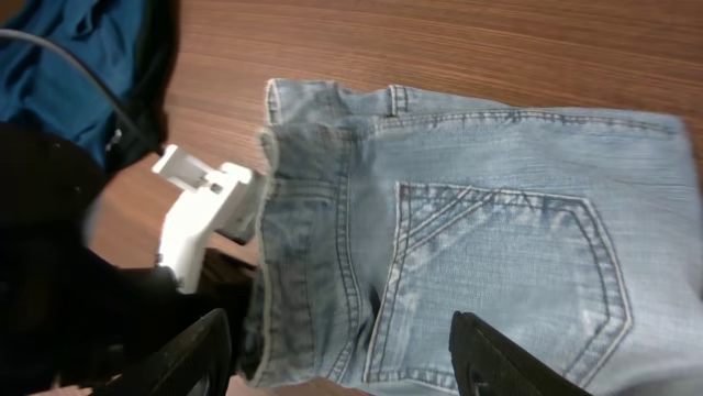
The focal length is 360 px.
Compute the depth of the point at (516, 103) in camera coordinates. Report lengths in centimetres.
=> 27.0cm
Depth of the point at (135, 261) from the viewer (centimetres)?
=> 36.5cm
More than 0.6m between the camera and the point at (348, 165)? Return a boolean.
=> false
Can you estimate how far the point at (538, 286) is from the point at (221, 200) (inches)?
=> 7.8in
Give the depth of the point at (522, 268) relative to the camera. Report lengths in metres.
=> 0.228m
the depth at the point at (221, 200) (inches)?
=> 7.5in
